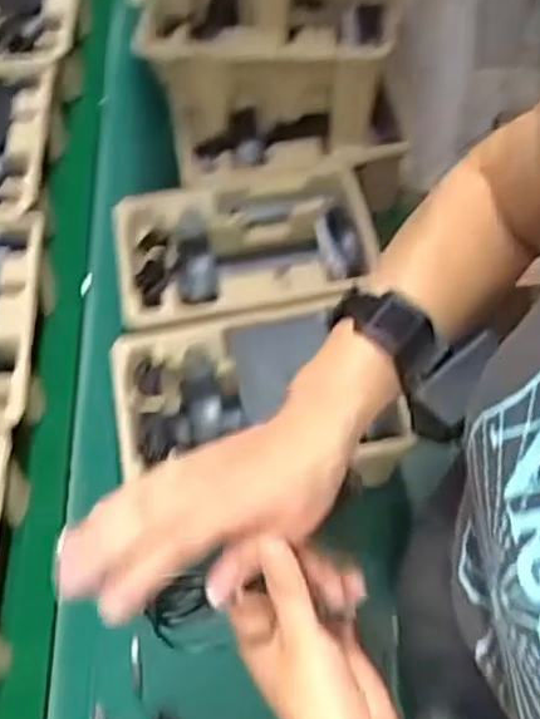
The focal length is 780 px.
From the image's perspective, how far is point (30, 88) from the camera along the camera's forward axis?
2.754ft

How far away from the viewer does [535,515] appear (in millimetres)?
316

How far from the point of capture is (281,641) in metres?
0.417

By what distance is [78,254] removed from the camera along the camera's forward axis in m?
0.827

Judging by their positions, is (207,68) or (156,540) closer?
(156,540)

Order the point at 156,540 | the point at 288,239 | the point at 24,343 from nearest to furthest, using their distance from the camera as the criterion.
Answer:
the point at 156,540 → the point at 24,343 → the point at 288,239

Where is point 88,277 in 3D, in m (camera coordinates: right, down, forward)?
(-0.198, -0.089, 0.832)

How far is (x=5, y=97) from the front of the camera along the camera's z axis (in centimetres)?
84.5

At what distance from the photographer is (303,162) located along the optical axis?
0.753 m

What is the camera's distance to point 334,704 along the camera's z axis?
0.402 metres

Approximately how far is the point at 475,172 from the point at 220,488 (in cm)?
23.0

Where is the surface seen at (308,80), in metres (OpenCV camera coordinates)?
(0.035, -0.261, 0.718)

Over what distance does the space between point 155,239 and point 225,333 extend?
14.5cm

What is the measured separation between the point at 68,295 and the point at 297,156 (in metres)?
0.285

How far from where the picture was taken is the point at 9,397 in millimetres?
649

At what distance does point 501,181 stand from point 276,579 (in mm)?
253

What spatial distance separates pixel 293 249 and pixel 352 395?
0.334m

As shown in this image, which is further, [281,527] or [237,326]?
[237,326]

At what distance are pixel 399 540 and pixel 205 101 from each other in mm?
456

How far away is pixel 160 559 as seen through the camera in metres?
0.389

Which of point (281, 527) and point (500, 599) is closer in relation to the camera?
point (500, 599)

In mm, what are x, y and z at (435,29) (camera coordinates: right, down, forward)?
(312, -629, 1474)

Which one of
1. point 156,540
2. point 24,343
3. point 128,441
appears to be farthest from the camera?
point 24,343
